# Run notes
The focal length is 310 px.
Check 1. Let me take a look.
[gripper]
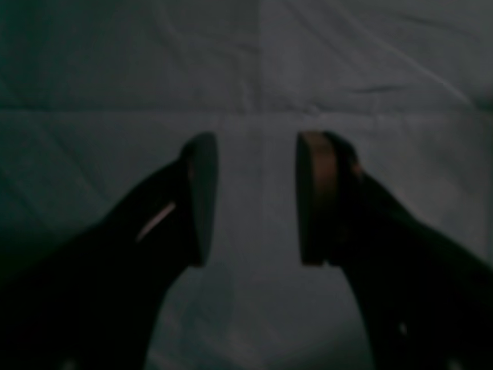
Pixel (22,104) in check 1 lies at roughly 0.194 m from the camera.
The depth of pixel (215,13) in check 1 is 0.193 m.
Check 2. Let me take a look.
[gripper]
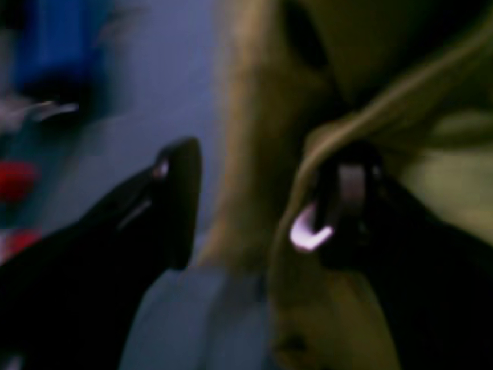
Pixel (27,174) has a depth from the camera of 0.327 m.
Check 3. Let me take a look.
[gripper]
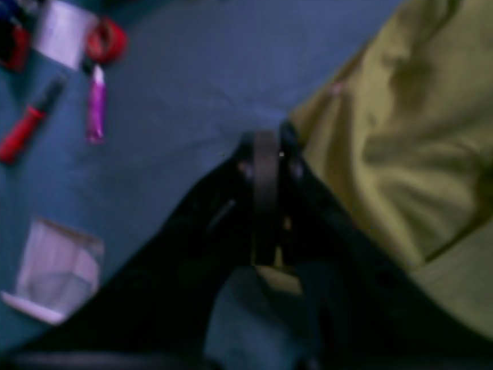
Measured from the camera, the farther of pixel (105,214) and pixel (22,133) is pixel (22,133).
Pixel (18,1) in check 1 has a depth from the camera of 0.195 m.
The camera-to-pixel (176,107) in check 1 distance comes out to 0.194 m.
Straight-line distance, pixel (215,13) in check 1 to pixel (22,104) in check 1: 0.129 m.
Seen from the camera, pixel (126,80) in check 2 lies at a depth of 0.259 m.
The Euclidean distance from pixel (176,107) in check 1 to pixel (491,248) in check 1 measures 0.221 m.
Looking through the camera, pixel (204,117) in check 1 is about 0.193 m away.
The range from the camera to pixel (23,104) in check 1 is 0.194 m.
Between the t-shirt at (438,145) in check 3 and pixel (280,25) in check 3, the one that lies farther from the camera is pixel (280,25) in check 3.
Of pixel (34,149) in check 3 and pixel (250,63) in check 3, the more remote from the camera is pixel (34,149) in check 3.
